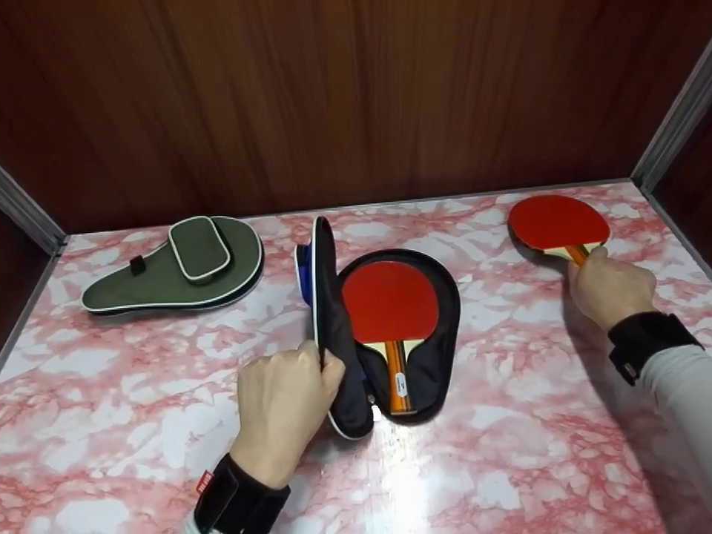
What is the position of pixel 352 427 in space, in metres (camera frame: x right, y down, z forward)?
(-0.005, 0.189, 0.461)

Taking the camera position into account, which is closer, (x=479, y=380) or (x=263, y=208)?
(x=479, y=380)

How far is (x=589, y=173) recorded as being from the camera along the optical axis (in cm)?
78.3

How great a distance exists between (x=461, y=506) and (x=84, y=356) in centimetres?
56.9

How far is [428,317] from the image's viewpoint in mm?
578

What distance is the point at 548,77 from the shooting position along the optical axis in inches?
25.15

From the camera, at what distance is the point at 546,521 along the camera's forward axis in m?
0.43

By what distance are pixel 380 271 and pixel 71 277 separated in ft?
1.78

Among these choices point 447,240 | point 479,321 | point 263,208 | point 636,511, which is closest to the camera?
point 636,511

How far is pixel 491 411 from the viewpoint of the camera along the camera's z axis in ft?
1.66

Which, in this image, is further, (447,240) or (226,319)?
(447,240)

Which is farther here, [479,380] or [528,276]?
[528,276]

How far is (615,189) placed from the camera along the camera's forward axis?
75.3cm

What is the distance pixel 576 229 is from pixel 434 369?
340 mm

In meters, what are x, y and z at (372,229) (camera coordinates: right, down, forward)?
(0.030, -0.069, 0.724)

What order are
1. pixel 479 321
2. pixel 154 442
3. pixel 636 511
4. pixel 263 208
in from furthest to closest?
1. pixel 263 208
2. pixel 479 321
3. pixel 154 442
4. pixel 636 511

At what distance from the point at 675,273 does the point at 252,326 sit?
0.68 metres

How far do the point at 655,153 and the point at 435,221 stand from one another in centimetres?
44.7

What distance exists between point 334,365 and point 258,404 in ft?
0.30

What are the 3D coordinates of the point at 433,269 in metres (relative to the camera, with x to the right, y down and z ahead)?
(0.127, 0.005, 0.640)

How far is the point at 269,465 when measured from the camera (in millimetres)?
360

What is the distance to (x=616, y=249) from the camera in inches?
25.85

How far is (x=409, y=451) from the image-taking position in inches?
18.93
